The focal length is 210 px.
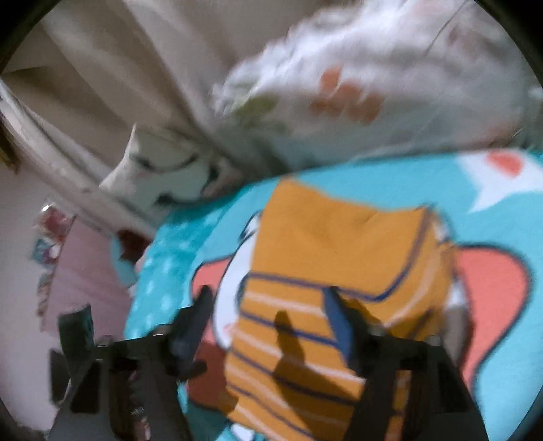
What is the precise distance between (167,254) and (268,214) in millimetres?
408

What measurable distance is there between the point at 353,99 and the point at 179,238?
1.702ft

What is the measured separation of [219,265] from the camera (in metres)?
0.37

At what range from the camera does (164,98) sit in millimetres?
286

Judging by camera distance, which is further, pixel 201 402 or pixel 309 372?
pixel 201 402

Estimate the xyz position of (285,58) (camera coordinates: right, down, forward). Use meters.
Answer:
(0.019, -0.206, 0.182)

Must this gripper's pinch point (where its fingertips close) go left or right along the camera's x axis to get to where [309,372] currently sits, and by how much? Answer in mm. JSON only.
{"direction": "right", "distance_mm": 30}

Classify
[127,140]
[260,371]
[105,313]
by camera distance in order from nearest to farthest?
[260,371]
[127,140]
[105,313]

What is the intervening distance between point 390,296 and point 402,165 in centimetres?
19.1

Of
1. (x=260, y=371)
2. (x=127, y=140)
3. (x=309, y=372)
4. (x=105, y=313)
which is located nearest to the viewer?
(x=309, y=372)

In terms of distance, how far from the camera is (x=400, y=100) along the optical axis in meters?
0.15

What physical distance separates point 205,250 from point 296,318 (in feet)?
1.02

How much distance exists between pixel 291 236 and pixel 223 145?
0.933 feet

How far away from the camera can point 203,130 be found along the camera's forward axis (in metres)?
0.36

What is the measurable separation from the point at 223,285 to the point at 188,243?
20.7 cm

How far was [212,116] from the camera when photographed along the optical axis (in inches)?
12.67

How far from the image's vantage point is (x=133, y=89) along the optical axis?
0.26 metres

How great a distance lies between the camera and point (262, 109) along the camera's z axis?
0.24 m

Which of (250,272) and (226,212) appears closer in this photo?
(250,272)

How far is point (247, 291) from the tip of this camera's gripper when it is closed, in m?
0.10

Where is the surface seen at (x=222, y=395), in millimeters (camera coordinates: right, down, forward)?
(-65, 229, 226)

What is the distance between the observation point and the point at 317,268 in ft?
0.61

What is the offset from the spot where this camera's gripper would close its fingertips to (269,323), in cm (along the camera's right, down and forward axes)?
(0.0, 4.3, 4.4)

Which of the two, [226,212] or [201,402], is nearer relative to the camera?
[201,402]

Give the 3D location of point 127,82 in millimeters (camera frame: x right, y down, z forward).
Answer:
(-258, -275, 241)

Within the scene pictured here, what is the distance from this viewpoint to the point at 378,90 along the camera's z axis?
0.514 ft

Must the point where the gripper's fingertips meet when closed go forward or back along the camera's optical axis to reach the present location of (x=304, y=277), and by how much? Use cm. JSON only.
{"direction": "forward", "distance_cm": 5.7}
